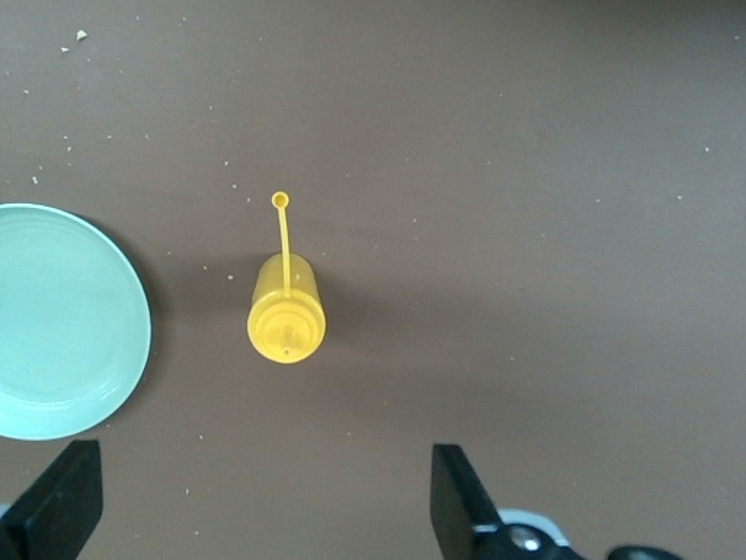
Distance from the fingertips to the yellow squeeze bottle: 17.3 centimetres.
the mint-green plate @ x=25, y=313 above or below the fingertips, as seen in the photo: Above.
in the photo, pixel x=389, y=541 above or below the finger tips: Below.
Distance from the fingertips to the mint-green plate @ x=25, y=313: 38.4 centimetres.
